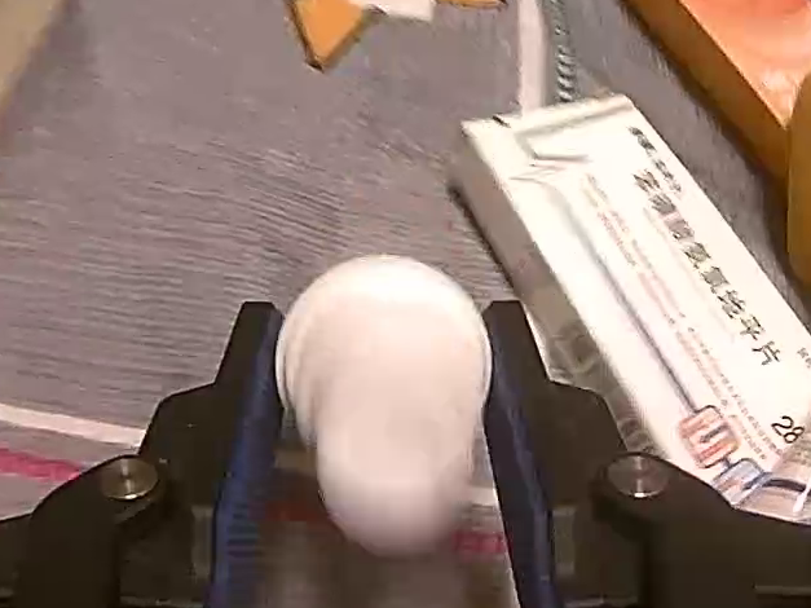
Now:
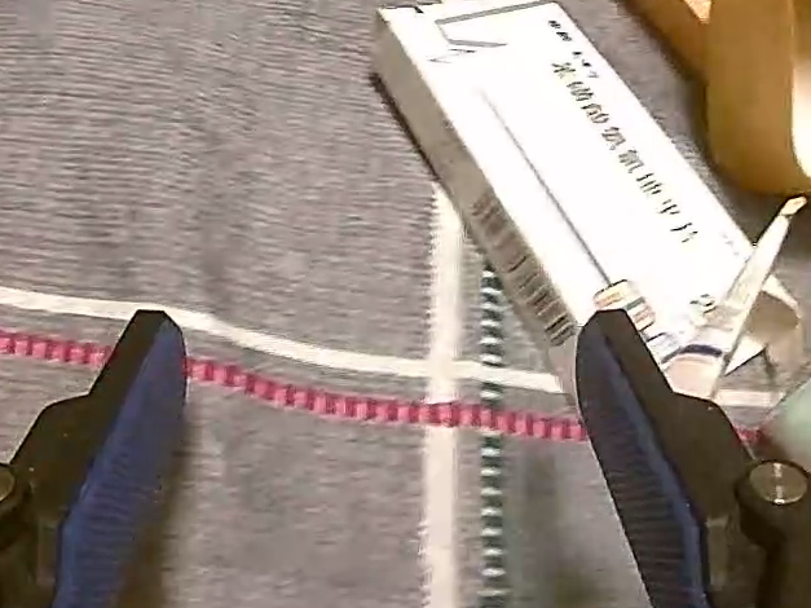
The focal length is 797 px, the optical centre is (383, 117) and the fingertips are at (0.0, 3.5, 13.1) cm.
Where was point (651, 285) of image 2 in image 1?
[735, 410]
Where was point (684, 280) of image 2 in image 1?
[767, 403]
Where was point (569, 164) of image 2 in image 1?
[654, 285]
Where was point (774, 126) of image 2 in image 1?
out of view
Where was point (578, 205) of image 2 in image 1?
[663, 328]
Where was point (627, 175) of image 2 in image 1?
[710, 294]
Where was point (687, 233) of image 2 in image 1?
[769, 353]
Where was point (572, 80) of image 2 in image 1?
[655, 194]
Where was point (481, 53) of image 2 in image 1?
[565, 169]
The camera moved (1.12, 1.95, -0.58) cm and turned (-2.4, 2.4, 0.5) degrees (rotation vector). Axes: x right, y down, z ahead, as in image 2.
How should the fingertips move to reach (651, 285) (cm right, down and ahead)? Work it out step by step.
Same point in image 1: (735, 410)
Lens distortion: too large to triangulate
Depth ≈ 15.6 cm
Right of the camera ≈ 5.6 cm
Down from the camera ≈ 3.5 cm
Offset = (right, down, depth) - fingertips = (5.6, 3.5, 15.6) - (0.0, 3.5, 13.1) = (5.6, 0.0, 2.5) cm
Between the fingers? no
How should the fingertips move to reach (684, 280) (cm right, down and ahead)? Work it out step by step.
Same point in image 1: (767, 403)
Lens distortion: too large to triangulate
Depth ≈ 15.8 cm
Right of the camera ≈ 6.4 cm
Down from the camera ≈ 3.4 cm
Offset = (right, down, depth) - fingertips = (6.4, 3.4, 15.8) - (0.0, 3.5, 13.1) = (6.4, -0.1, 2.7) cm
Between the fingers? no
